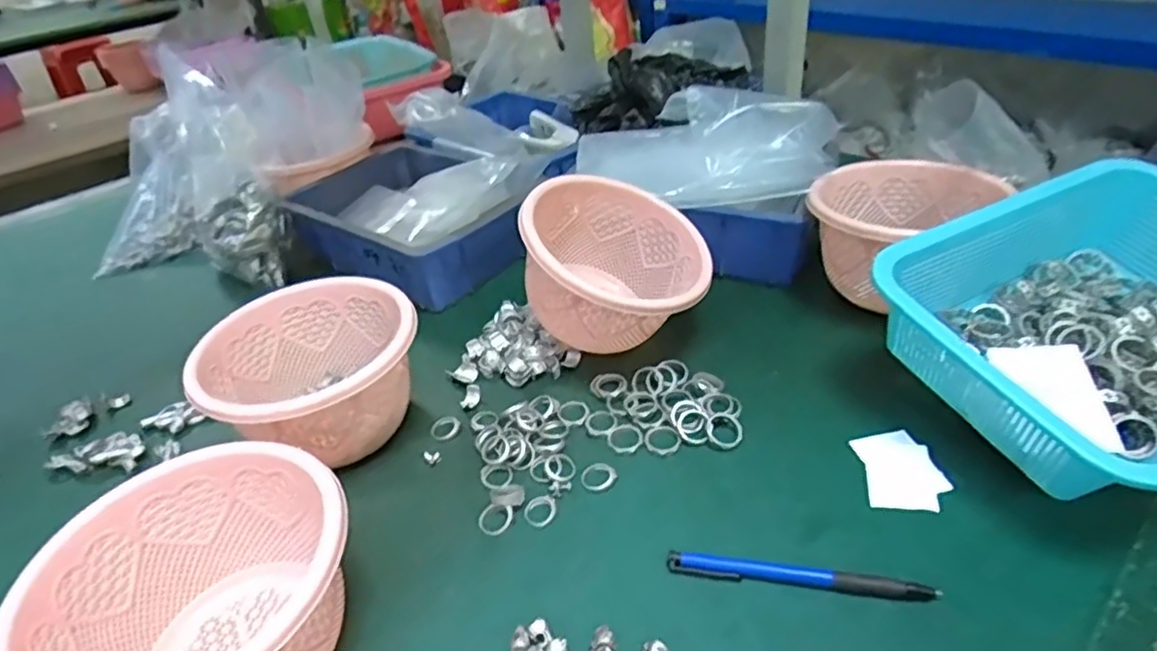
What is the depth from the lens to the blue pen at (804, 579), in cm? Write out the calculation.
Opposite edges: (666, 561), (942, 595)
Physical size parallel to the image plane ≈ 15.3 cm
Apparent size = √((942 - 666)² + (595 - 561)²) = 278 px
Focal length ≈ 660 px
Distance from the camera = focal length · physical size / apparent size = 660 · 15.3 / 278 = 36.3 cm
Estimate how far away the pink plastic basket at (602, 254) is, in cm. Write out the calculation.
Opposite edges: (525, 264), (712, 264)
Physical size parallel to the image plane ≈ 14.8 cm
Apparent size = 712 - 525 = 187 px
Distance from the camera = focal length · physical size / apparent size = 660 · 14.8 / 187 = 52.2 cm
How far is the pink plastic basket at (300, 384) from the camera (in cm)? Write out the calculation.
Opposite edges: (181, 376), (411, 376)
Physical size parallel to the image plane ≈ 16.7 cm
Apparent size = 411 - 181 = 230 px
Distance from the camera = focal length · physical size / apparent size = 660 · 16.7 / 230 = 47.9 cm
